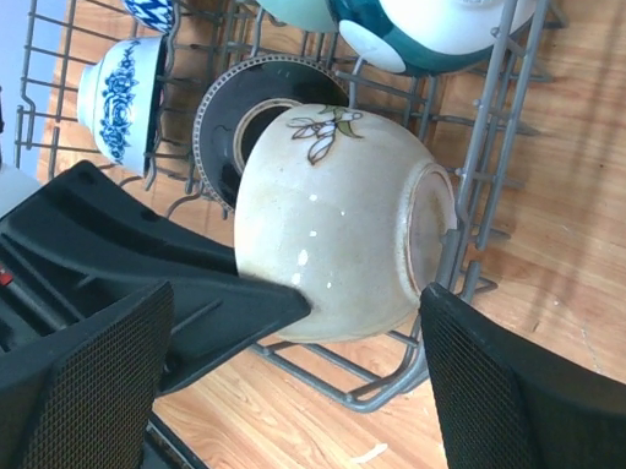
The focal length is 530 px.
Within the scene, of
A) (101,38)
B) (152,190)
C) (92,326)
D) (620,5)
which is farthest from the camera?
(101,38)

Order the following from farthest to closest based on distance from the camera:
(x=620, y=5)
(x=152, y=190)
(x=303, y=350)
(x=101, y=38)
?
(x=101, y=38), (x=152, y=190), (x=303, y=350), (x=620, y=5)

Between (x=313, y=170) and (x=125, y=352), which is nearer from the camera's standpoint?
(x=125, y=352)

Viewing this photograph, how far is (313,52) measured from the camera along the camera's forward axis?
388 mm

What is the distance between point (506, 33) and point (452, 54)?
0.036 m

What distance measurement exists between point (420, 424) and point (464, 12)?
9.48 inches

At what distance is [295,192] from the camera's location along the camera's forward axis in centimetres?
21.1

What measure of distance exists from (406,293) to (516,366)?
13.7 cm

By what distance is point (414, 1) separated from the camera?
0.744 ft

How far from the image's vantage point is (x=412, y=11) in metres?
0.230

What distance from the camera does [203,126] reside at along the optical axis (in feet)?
1.018

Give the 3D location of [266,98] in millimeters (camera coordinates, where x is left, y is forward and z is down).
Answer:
(26, 296, -77)

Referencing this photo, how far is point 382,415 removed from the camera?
1.149 ft

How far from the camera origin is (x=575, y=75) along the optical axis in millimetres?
276

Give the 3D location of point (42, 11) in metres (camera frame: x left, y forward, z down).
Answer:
(0.334, 0.642, -0.275)

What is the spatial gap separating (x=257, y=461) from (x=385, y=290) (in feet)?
0.884

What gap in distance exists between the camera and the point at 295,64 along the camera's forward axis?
0.309 m

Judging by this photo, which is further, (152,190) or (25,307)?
(152,190)

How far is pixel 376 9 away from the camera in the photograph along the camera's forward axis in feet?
0.779

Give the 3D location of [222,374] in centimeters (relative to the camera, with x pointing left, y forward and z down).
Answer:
(7.7, 45.0, 11.8)

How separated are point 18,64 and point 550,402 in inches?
29.51

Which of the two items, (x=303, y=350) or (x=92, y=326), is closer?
(x=92, y=326)

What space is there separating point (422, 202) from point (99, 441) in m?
0.160
